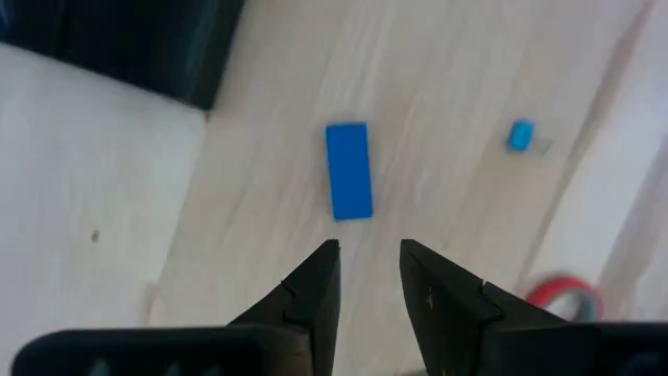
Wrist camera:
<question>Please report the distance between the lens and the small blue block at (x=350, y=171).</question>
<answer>about 169 millimetres</answer>
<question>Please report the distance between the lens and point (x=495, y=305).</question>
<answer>about 62 millimetres</answer>
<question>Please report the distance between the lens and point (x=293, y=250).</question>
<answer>about 178 millimetres</answer>
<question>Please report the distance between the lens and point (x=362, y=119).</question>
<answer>about 173 millimetres</answer>
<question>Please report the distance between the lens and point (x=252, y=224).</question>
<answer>about 174 millimetres</answer>
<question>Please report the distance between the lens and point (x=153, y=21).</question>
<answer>about 154 millimetres</answer>
